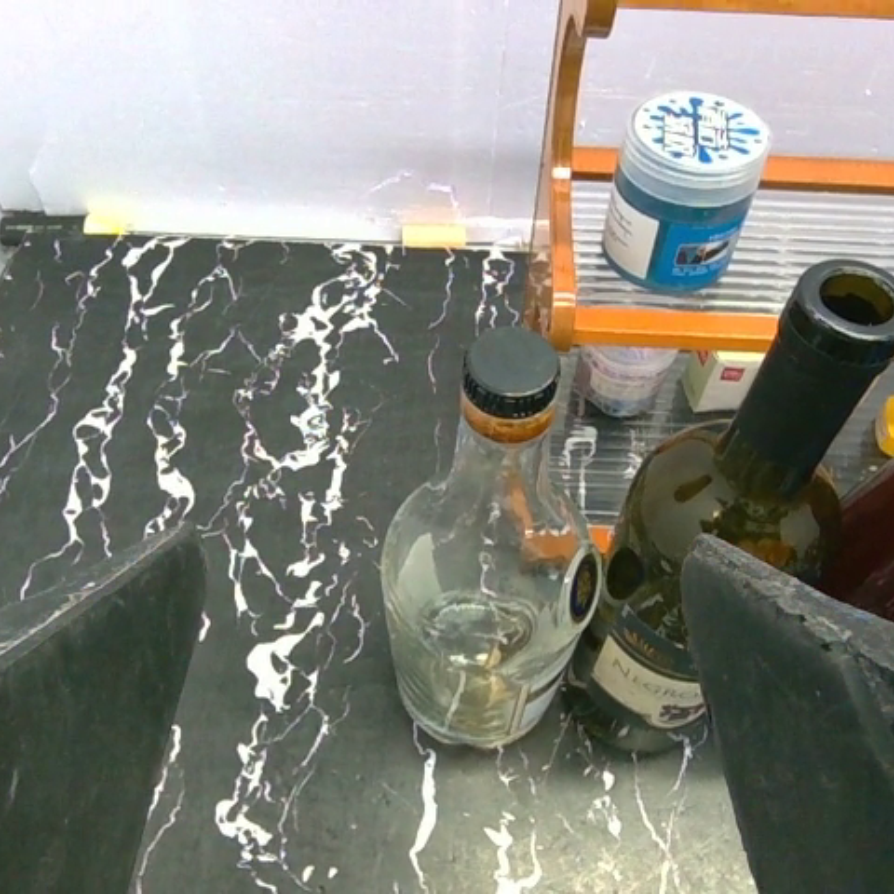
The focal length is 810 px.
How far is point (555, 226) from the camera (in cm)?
38.7
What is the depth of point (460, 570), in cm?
29.2
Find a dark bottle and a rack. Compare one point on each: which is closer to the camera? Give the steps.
Dark bottle: at (731, 483), depth ≈ 25.6 cm
Rack: at (589, 308), depth ≈ 37.8 cm
Depths: 25.6 < 37.8
Closer to the camera: dark bottle
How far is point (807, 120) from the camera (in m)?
0.570
